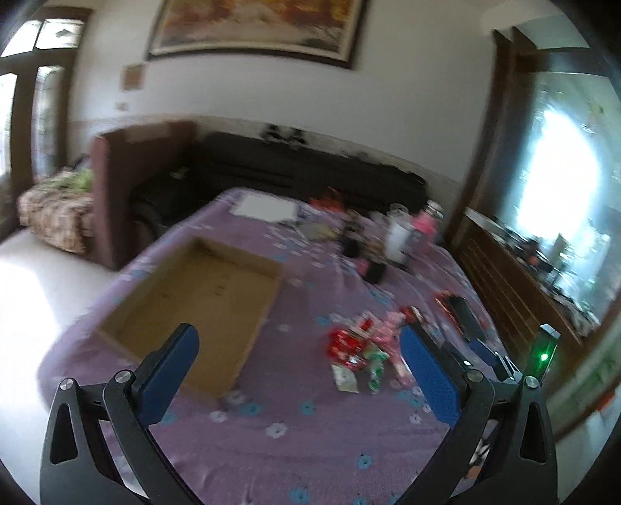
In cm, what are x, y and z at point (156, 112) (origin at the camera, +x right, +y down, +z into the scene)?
(-129.0, -129.2, 161.4)

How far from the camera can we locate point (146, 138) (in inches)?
43.99

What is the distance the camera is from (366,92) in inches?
57.25

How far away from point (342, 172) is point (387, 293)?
126.2cm

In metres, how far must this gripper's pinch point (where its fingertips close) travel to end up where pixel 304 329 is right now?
0.272

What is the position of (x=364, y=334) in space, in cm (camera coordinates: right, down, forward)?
(11.5, 13.9, 39.3)

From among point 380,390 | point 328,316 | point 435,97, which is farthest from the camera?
point 435,97

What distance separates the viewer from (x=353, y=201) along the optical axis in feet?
5.343

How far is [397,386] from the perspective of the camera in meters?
0.317

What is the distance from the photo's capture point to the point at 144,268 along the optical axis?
39.1 centimetres

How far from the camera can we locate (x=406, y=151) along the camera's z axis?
5.373ft

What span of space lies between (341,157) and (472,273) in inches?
47.67

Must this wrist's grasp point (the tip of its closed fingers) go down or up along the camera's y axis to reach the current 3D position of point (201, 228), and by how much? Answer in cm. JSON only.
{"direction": "up", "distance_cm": 10.2}

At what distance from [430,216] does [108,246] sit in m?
1.687

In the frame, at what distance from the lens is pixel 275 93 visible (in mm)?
1520

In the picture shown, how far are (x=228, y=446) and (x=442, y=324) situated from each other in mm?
486

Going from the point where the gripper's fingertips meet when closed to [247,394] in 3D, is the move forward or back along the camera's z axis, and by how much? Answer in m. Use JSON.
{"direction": "forward", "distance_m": 0.134}

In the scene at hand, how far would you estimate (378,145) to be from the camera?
64.86 inches

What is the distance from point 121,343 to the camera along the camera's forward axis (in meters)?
0.257

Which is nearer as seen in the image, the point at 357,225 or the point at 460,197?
the point at 357,225

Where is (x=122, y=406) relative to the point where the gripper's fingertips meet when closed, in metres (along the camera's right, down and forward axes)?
(-0.053, 0.011, -0.084)

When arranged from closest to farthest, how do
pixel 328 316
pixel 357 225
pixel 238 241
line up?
1. pixel 328 316
2. pixel 238 241
3. pixel 357 225

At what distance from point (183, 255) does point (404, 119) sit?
184.2 cm

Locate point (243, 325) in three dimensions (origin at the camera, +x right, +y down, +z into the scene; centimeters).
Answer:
(-8.6, 11.0, 35.7)

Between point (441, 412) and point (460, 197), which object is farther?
point (460, 197)

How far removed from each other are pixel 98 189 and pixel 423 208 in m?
2.164

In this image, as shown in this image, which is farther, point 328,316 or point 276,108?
point 276,108
